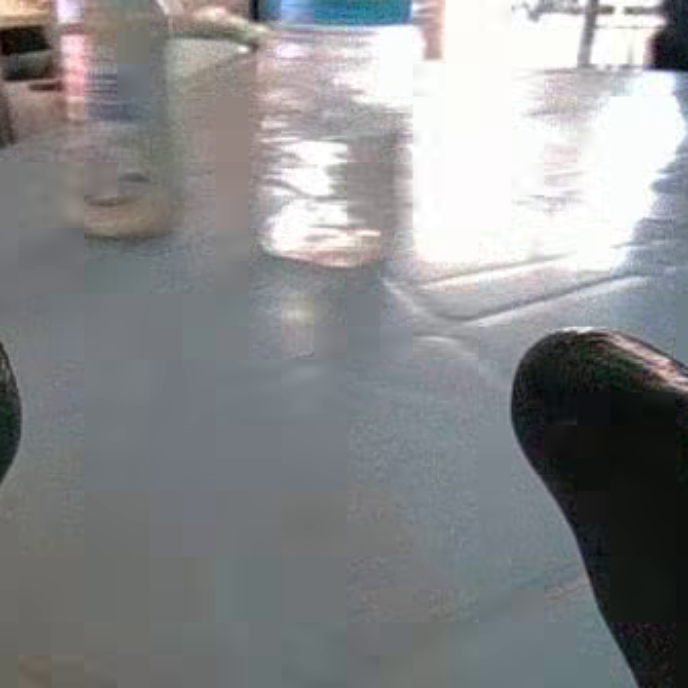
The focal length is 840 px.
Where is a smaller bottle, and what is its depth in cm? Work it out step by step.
Pixel: (113, 23)
Endpoints: (59, 64), (166, 56)
Apparent span = √((166 - 59)² + (64 - 56)²) = 107 px
True span ≈ 4.4 cm
Distance from the camera = focal length × true span / apparent span = 840 × 4.4 / 107 = 34.5 cm
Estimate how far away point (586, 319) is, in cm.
29.6
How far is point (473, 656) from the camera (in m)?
0.164
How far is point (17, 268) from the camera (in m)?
0.356
